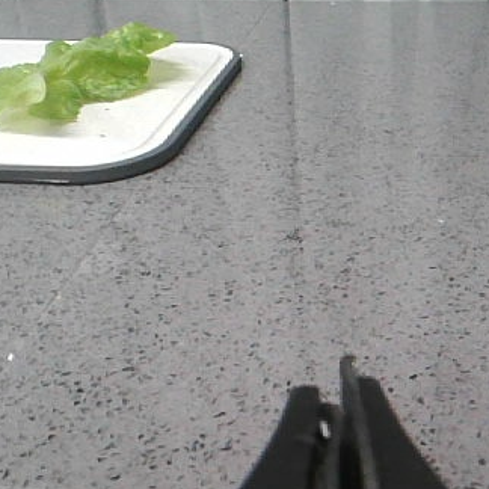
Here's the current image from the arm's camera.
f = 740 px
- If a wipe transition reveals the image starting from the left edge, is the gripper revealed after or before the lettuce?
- After.
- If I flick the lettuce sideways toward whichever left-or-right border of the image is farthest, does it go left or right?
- Right.
